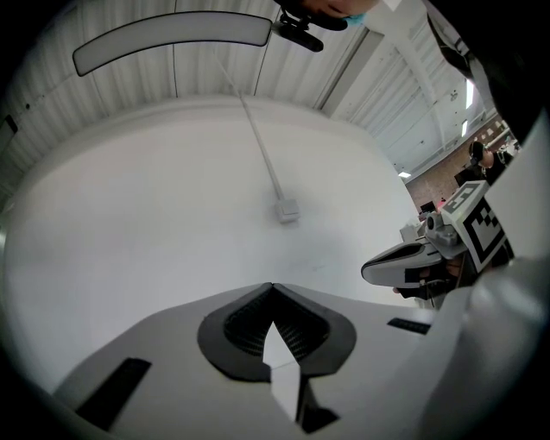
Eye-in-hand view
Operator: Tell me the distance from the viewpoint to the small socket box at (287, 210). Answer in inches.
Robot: around 20.5 inches
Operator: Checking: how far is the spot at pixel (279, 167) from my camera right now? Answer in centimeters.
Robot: around 65.7 centimeters
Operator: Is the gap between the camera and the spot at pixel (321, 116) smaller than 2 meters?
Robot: yes
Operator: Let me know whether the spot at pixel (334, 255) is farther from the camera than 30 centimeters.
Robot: yes
